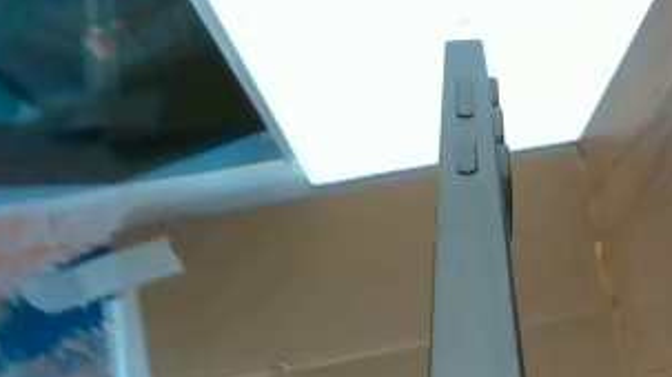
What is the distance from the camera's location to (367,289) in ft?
2.883

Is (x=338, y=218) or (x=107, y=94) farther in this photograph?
(x=338, y=218)

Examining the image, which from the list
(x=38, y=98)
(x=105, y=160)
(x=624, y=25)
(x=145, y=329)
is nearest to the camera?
(x=624, y=25)

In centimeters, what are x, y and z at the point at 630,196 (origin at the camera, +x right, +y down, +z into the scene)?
(31.0, 0.7, 71.9)

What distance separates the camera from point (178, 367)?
0.883 meters

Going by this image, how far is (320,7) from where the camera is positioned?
0.570 metres

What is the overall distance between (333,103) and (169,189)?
0.301m

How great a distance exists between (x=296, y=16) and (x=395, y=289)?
0.401 metres

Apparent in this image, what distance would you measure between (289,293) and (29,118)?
331mm

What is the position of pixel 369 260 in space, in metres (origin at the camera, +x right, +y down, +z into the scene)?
(0.044, 0.089, 0.889)

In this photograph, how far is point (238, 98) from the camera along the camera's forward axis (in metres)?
0.820

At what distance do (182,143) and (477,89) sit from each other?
0.855 meters

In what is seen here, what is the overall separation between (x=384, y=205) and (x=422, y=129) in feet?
0.407

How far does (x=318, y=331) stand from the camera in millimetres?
872

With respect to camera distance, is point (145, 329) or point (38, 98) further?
point (145, 329)

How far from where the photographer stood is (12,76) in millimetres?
719

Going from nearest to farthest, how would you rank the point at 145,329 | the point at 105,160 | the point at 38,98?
the point at 38,98 → the point at 145,329 → the point at 105,160

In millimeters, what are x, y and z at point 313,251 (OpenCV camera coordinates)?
(-24, 79, 902)

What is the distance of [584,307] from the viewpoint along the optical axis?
32.86 inches

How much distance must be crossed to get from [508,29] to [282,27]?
0.193m

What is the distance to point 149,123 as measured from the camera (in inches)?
33.48

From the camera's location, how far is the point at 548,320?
837 millimetres

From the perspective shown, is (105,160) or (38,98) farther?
(105,160)
